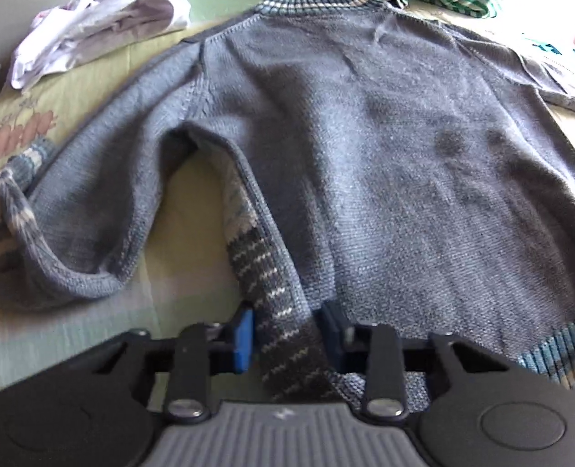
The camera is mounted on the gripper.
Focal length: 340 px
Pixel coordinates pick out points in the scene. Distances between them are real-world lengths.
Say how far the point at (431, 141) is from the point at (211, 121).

distance from the point at (431, 141) to the point at (211, 121) is roughly 16.1 centimeters

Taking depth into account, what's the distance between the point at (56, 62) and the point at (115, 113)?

distance from the point at (56, 62) to the point at (115, 113) is roughly 17.1 centimeters

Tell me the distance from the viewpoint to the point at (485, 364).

The point at (485, 364) is at a depth of 7.2 centimeters.

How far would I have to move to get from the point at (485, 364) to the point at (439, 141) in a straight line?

Taking depth into account, the point at (485, 364) and the point at (439, 141) are 20.0 centimeters apart.

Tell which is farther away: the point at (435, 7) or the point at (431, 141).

Checking the point at (435, 7) against the point at (431, 141), the farther from the camera turns out to be the point at (435, 7).

